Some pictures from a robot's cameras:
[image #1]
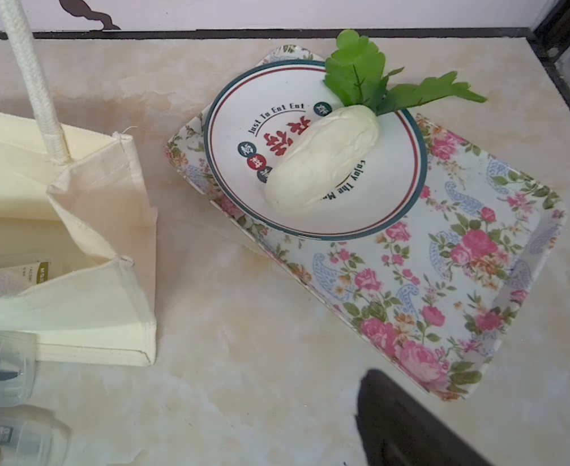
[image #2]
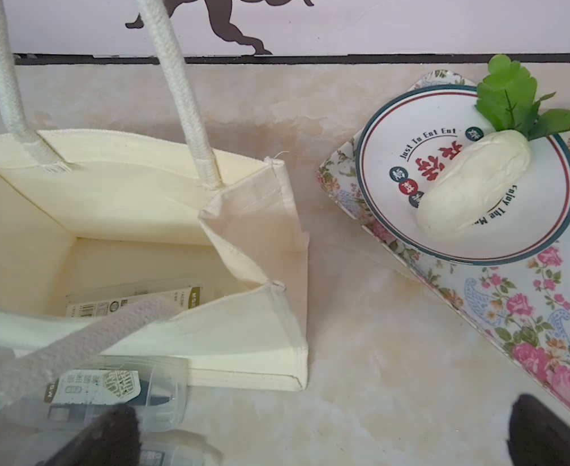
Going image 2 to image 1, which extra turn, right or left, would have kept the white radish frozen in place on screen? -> Left
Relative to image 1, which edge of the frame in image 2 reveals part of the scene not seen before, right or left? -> Left
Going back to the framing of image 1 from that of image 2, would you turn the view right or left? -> Right
